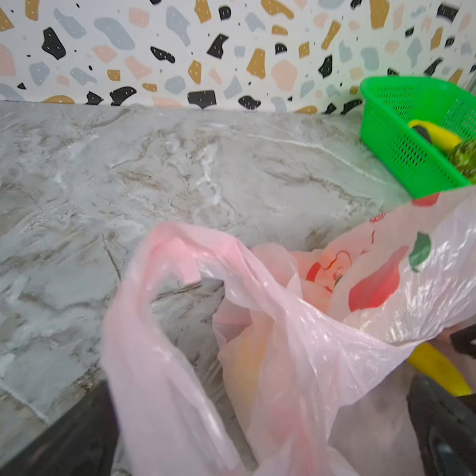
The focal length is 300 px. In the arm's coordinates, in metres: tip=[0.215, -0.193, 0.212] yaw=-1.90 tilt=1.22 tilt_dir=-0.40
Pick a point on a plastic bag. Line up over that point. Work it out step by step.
Plastic bag: pixel (344, 359)
Spot straight below the gripper: (218, 468)
Gap right in the image ≈ 0.051 m
Gap up in the image ≈ 0.030 m
Image right, in the arm's axes = (cos(yaw), sin(yaw)) = (cos(-1.90), sin(-1.90)) = (-0.323, -0.946)
Image up, in the arm's axes = (-sin(yaw), cos(yaw)) = (0.946, -0.323)
Move = gap right × image right + gap up × image up = 0.051 × (-0.323, -0.946) + 0.030 × (0.946, -0.323) = (0.012, -0.058) m
New position = tip + move = (0.215, -0.193) + (0.012, -0.058) = (0.227, -0.251) m
Distance to move = √(0.012² + (-0.058)²) = 0.059 m
Already lined up (within 0.02 m)? 0.059 ≥ 0.02, so no
